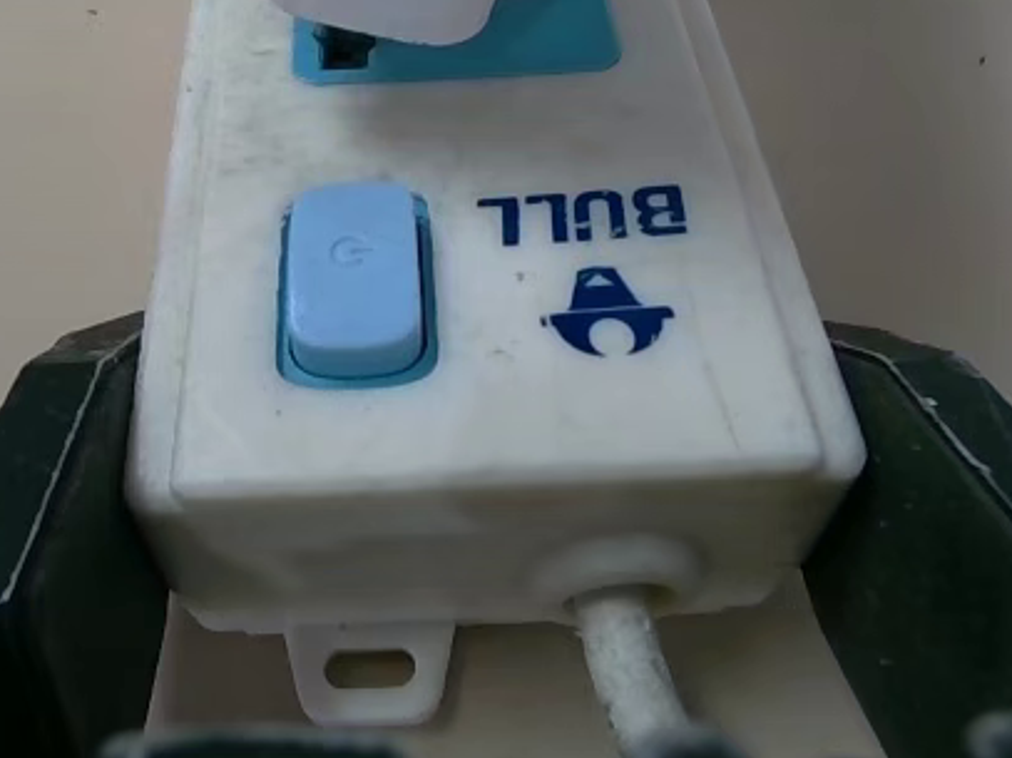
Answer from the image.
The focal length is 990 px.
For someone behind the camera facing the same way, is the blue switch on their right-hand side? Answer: no
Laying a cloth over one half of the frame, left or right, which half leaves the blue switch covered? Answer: left
